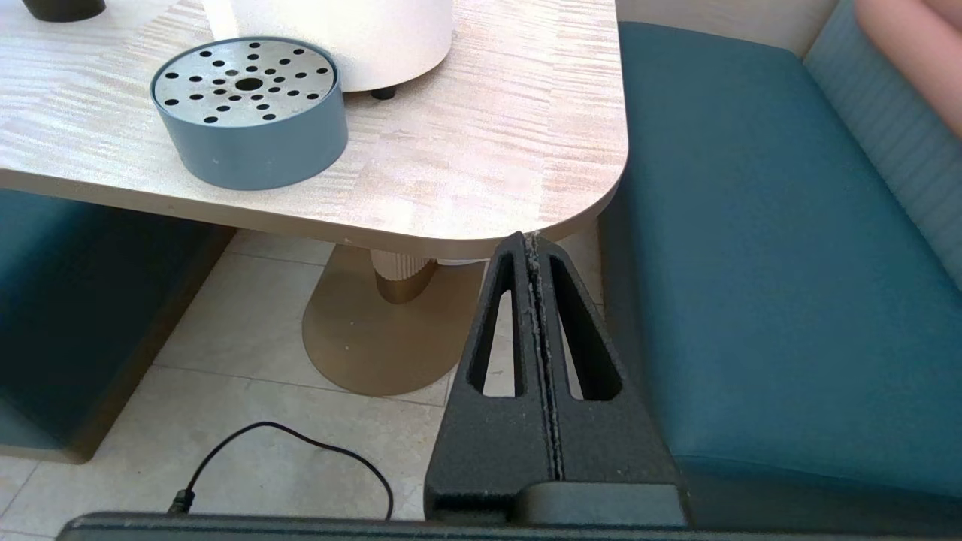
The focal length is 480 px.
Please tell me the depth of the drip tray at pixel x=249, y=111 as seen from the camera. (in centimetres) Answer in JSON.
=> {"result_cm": 31}
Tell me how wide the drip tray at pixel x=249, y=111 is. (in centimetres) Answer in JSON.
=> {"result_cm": 11}
